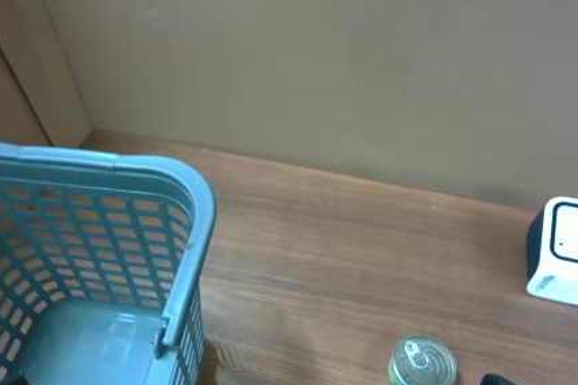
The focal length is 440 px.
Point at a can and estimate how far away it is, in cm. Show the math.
Position in the image: (422, 370)
Endpoints: (389, 370), (457, 370)
Apparent size = 457 - 389 = 68 px
True size ~ 7.8 cm
Depth = focal length * true size / apparent size = 440 * 7.8 / 68 = 50.5 cm
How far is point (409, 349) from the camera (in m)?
0.54
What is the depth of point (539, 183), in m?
0.67
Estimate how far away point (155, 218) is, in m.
0.43
